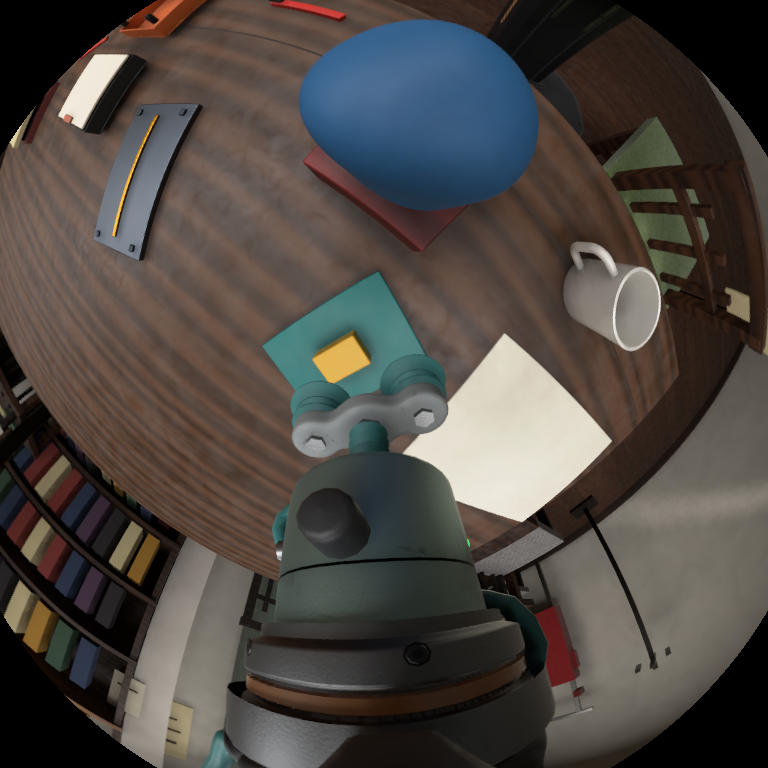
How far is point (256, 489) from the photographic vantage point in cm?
42.3

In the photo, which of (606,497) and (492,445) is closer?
(492,445)

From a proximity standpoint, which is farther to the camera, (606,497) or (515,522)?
(606,497)

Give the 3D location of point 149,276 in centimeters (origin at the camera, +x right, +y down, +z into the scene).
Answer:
(-31.7, -14.5, 24.4)

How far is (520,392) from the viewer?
0.327 m

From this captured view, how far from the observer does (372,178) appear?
0.326 feet

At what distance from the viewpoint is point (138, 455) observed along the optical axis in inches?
15.87

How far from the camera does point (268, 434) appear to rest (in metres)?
0.361

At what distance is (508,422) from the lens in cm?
35.0

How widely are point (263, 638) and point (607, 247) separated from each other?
0.435 m

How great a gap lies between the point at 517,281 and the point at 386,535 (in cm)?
30.1

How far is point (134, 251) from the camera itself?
0.214 meters

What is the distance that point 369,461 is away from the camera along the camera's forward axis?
2.53 inches

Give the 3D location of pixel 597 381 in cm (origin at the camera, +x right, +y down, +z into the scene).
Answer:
(33.0, -0.4, 32.4)

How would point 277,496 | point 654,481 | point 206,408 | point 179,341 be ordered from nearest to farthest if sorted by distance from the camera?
point 179,341
point 206,408
point 277,496
point 654,481

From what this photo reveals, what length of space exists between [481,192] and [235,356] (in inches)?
12.43

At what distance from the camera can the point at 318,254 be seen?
252mm

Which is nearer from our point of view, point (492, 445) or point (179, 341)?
point (179, 341)

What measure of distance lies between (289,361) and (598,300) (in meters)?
0.344

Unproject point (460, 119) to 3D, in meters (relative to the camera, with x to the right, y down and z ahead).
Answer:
(0.029, -0.101, 0.064)

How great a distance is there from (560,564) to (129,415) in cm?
334.9

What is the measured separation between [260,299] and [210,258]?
85 millimetres

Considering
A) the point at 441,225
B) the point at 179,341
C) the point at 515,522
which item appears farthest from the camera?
the point at 515,522
